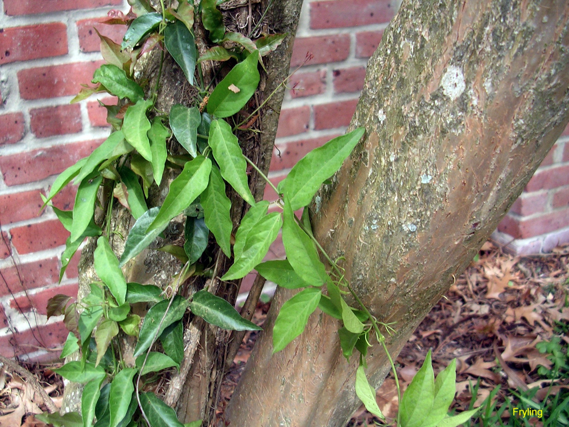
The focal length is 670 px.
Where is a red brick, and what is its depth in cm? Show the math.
Pixel: (55, 79)
Edges: (20, 87), (102, 63)
Size in the image = sqrt((102 - 20)**2 + (87 - 63)**2) = 85 px
True size ~ 17.3 cm
Depth = focal length * true size / size in the image = 670 * 17.3 / 85 = 136.4 cm
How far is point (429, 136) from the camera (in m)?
0.747
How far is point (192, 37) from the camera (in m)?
0.821
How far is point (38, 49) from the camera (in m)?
1.307
